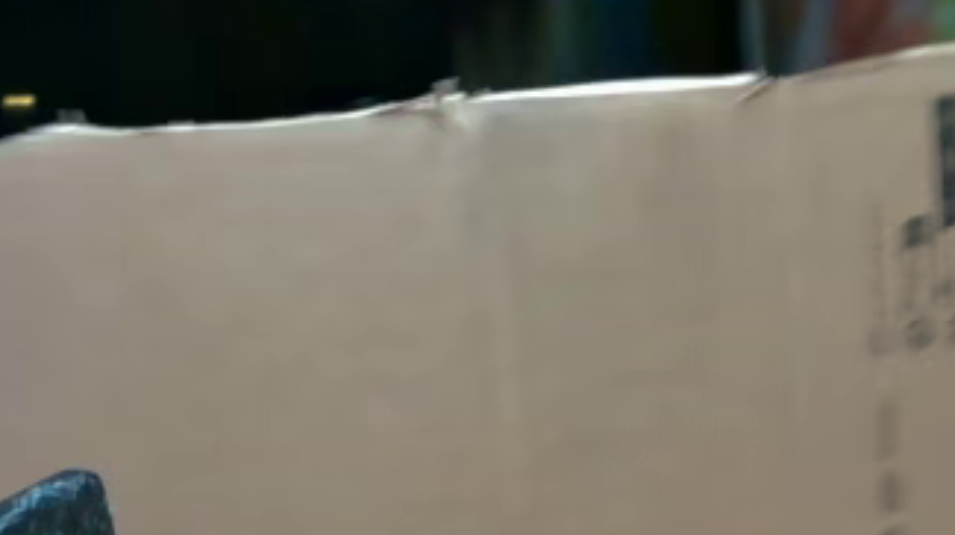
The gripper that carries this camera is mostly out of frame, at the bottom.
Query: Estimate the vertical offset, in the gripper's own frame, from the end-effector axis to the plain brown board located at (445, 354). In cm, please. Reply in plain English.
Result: It's 17.9 cm down.
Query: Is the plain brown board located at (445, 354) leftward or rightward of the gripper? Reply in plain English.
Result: I'd say left.
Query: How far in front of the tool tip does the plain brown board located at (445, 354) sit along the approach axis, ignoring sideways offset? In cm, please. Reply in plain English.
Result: About 27.9 cm.
